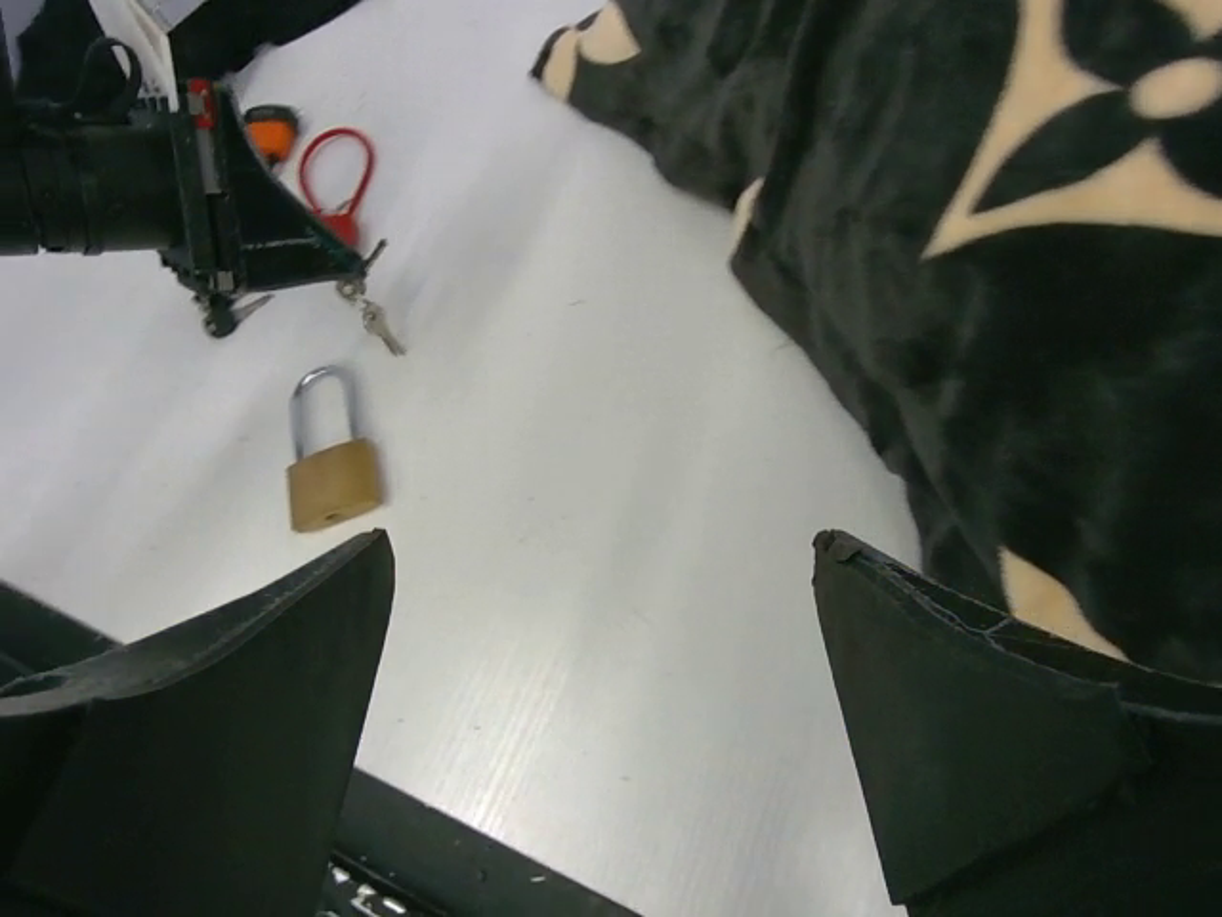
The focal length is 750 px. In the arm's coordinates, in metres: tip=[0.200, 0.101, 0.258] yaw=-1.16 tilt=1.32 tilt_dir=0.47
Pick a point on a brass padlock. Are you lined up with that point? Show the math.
Brass padlock: pixel (333, 482)
Going straight down, the gripper lands at: (726, 695)
Error right in the picture ≈ -0.229 m
Error up in the picture ≈ 0.129 m
Picture right, in the arm's axes = (cos(yaw), sin(yaw)) = (cos(-1.16), sin(-1.16)) = (0.399, -0.917)
Picture up, in the arm's axes = (-sin(yaw), cos(yaw)) = (0.917, 0.399)
Move = error right · picture right + error up · picture up = -0.229 · (0.399, -0.917) + 0.129 · (0.917, 0.399) = (0.027, 0.261) m
Goal = tip + move = (0.200, 0.101) + (0.027, 0.261) = (0.227, 0.362) m
Length of the move = √(0.027² + 0.261²) = 0.262 m
Lined up (within 0.02 m)? 0.262 ≥ 0.02, so no
